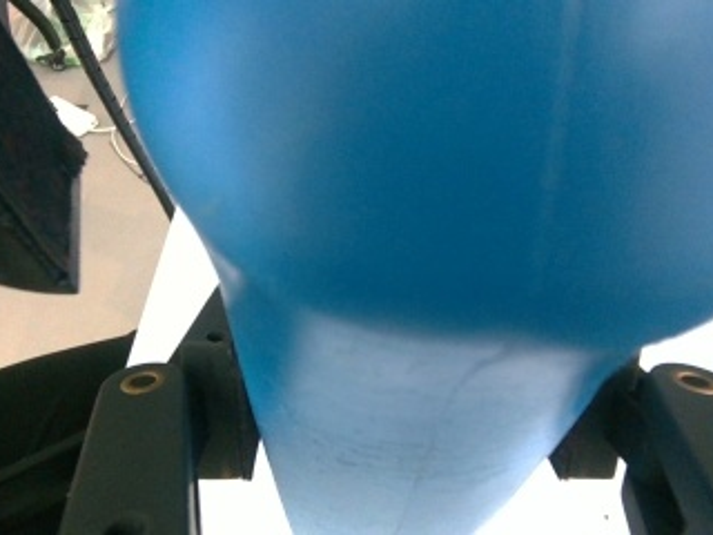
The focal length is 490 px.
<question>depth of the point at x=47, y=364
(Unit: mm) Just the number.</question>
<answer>416</answer>
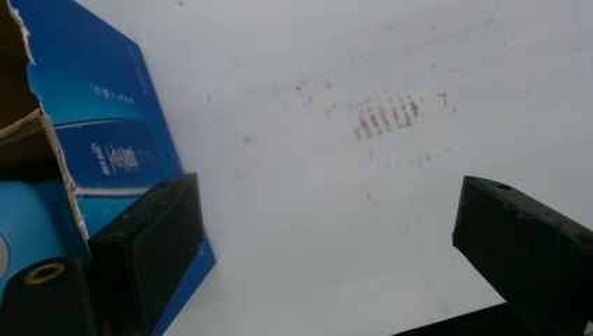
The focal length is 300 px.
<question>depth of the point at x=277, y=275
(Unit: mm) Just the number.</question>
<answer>336</answer>
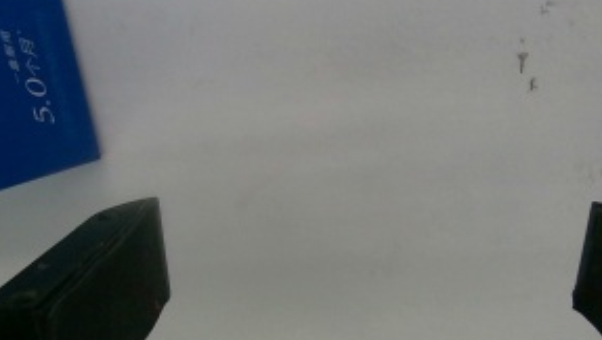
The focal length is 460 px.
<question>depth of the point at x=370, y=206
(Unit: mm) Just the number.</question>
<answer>194</answer>
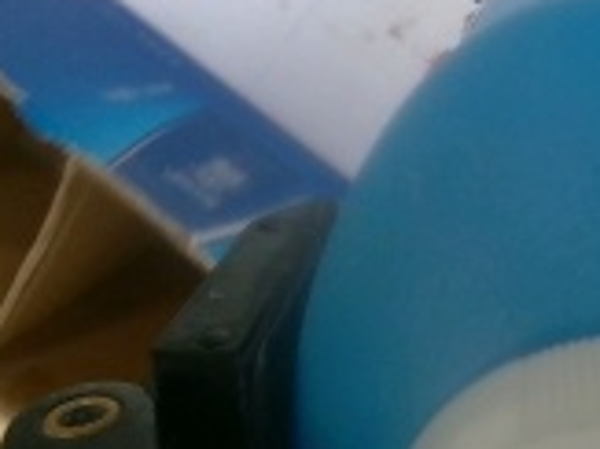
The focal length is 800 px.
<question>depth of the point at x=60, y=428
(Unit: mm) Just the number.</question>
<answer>74</answer>
